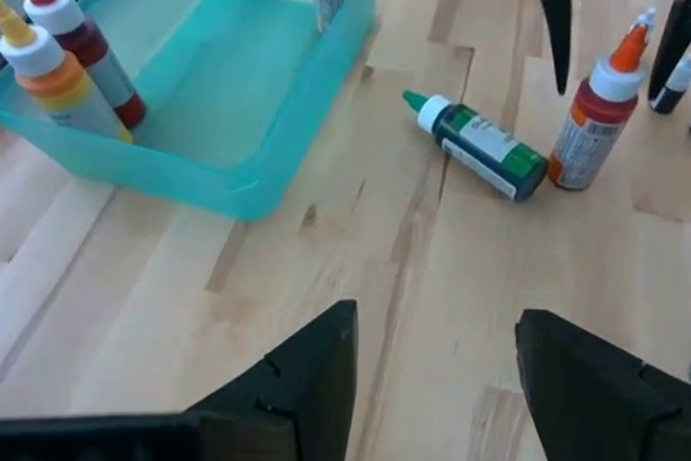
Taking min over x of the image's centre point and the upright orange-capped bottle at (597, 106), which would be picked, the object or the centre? The centre.
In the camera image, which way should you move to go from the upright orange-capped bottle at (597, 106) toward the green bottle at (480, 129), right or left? Left.
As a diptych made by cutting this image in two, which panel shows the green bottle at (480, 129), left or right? Right.
